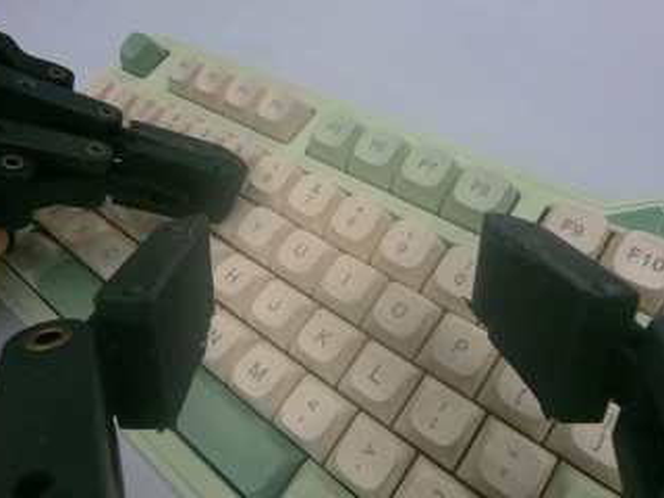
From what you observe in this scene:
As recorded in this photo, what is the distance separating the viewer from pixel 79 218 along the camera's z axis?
17.1 centimetres

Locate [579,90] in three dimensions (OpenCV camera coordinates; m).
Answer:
(0.112, -0.072, 0.209)

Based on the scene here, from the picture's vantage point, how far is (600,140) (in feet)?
0.633

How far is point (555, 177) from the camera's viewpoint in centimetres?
18.7

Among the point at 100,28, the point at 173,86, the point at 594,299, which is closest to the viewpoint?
the point at 594,299

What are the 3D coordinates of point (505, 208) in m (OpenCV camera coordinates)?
(0.053, -0.013, 0.142)

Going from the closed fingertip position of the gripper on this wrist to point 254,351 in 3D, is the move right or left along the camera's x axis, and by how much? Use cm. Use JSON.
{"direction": "left", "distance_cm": 2.7}

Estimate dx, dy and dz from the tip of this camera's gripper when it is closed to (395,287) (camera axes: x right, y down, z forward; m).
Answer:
(0.015, 0.005, 0.023)

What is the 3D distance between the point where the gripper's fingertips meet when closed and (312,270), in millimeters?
33

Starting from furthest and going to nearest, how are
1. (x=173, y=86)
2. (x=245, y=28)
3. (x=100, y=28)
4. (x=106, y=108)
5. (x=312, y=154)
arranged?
1. (x=100, y=28)
2. (x=245, y=28)
3. (x=173, y=86)
4. (x=312, y=154)
5. (x=106, y=108)

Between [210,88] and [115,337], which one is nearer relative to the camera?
[115,337]

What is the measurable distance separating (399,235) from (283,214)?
0.144 feet

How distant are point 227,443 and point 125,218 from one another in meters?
0.092

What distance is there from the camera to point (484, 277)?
91 millimetres

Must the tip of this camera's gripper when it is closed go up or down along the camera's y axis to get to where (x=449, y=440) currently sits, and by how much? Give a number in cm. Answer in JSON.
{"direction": "down", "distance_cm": 4.1}

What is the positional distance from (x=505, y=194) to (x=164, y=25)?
0.260m

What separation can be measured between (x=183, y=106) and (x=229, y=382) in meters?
0.128

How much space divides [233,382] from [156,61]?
0.168 metres

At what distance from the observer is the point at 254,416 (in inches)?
5.03

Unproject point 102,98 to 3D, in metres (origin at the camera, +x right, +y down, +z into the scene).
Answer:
(-0.106, -0.069, 0.203)

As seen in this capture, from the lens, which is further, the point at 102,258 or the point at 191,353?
the point at 102,258

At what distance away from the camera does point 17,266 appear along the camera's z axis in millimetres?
168

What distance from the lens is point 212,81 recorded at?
0.190m

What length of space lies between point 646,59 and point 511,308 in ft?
0.645

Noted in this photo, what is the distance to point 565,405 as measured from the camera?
0.237 feet

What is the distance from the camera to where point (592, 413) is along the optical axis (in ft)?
0.238

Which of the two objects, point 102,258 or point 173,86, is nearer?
point 102,258
